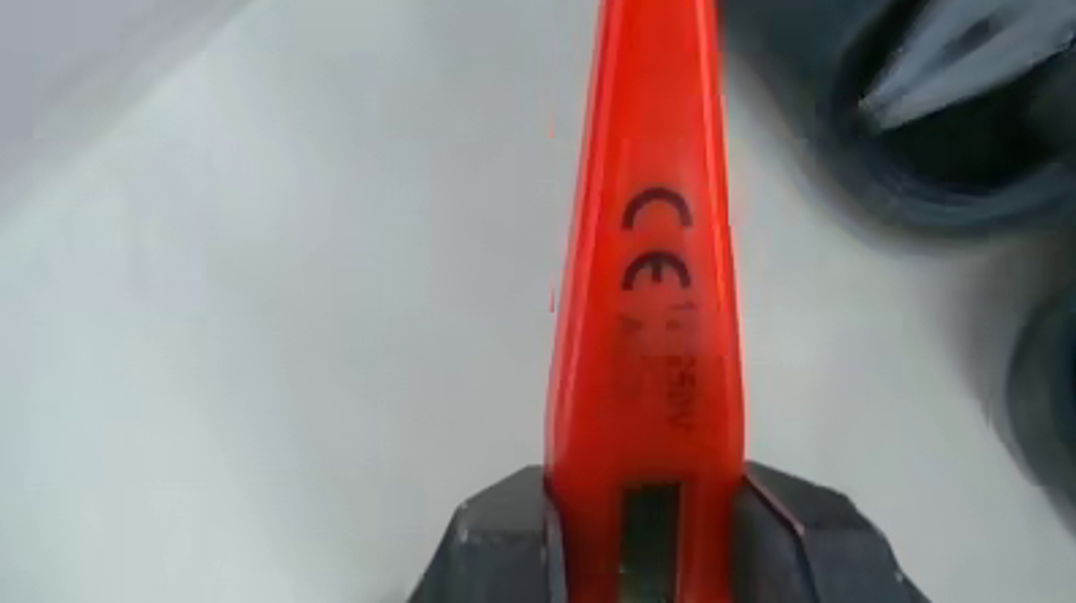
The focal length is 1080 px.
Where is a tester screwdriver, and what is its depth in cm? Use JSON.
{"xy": [642, 335], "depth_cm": 8.8}
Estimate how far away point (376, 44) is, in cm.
22.3
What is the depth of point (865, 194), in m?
0.192
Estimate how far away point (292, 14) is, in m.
0.225
